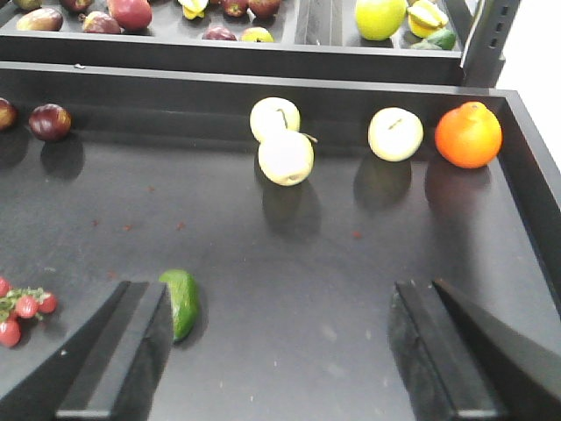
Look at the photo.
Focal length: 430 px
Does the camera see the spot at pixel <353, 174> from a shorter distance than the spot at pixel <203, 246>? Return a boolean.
False

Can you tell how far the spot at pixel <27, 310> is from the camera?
Depth: 0.453 meters.

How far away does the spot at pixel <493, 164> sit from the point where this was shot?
Roughly 0.692 meters from the viewpoint.

